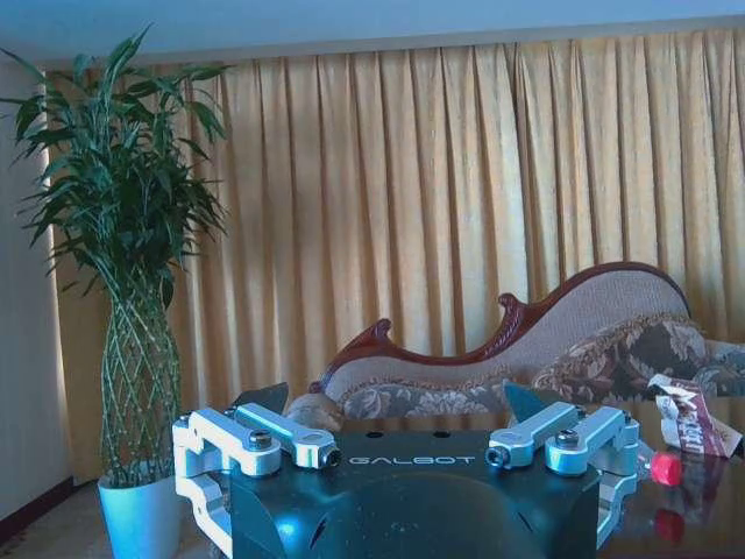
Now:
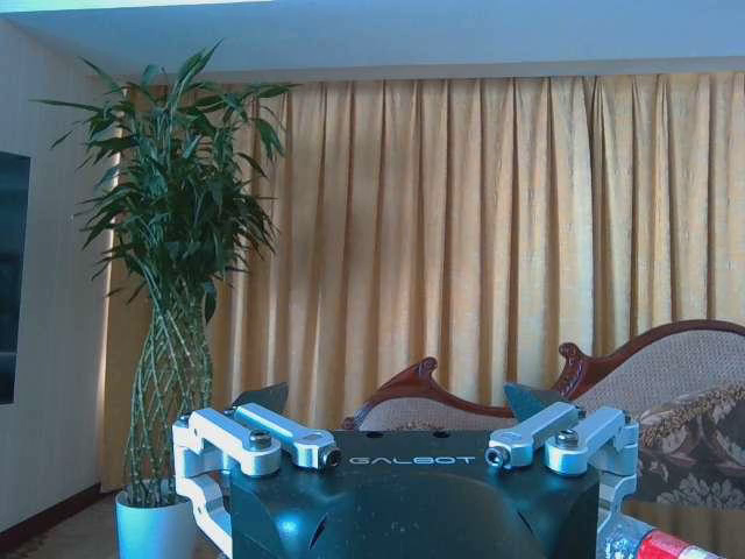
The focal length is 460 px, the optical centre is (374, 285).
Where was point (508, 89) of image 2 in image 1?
[436, 59]
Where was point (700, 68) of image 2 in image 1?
[605, 33]
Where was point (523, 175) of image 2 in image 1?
[456, 141]
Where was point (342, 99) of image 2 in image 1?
[277, 77]
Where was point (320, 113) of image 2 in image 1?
[256, 92]
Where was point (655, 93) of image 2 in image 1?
[569, 57]
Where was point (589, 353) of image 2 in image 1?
[525, 300]
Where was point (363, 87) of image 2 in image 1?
[296, 64]
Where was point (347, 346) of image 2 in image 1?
[305, 317]
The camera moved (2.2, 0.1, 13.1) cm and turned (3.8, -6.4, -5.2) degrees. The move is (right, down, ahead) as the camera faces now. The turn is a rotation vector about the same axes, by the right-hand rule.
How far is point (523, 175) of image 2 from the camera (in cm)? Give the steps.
Same point in image 1: (456, 141)
Lens distortion: small
Without the rotation = (456, 141) rotated by (-3.8, 6.4, 5.2) degrees = (520, 181)
Parallax in y = 181 - 175 = 6 px, too small to triangulate
Estimated depth: about 240.9 cm
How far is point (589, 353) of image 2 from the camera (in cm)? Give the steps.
Same point in image 1: (525, 300)
Lens distortion: small
Without the rotation = (525, 300) rotated by (-3.8, 6.4, 5.2) degrees = (582, 349)
Parallax in x = 582 - 589 = -7 px, too small to triangulate
Estimated depth: about 222.7 cm
